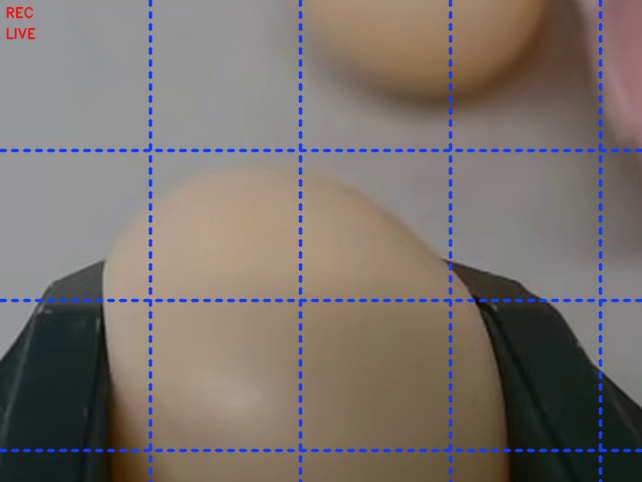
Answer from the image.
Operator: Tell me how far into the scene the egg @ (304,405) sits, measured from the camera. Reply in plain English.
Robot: Maybe 0.067 meters.
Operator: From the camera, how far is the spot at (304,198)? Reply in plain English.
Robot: Roughly 0.080 meters from the viewpoint.
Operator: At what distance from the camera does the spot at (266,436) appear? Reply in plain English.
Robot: That's 0.067 meters.
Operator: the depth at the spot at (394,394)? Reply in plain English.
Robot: Depth: 0.069 meters.
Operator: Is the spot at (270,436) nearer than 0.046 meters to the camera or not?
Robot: no
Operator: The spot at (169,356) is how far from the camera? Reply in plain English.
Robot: Looks like 0.070 meters.
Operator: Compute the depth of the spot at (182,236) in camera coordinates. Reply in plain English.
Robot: It's roughly 0.077 meters from the lens.
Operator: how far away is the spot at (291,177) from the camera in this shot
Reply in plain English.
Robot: Approximately 0.084 meters.
